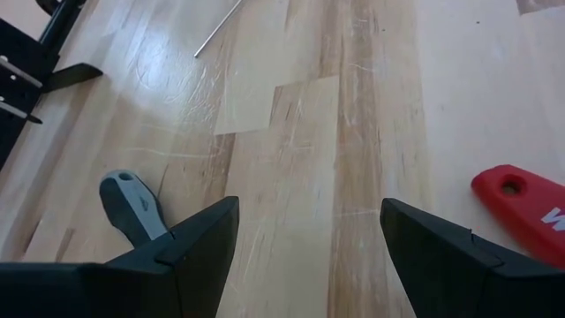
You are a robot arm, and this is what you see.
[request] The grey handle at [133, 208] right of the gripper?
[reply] no
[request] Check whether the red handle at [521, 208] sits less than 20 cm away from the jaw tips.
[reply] yes
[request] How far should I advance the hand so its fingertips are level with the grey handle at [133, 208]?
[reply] Around 55 mm forward.
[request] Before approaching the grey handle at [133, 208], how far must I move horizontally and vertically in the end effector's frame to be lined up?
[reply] Move the gripper 101 mm left and 28 mm down.
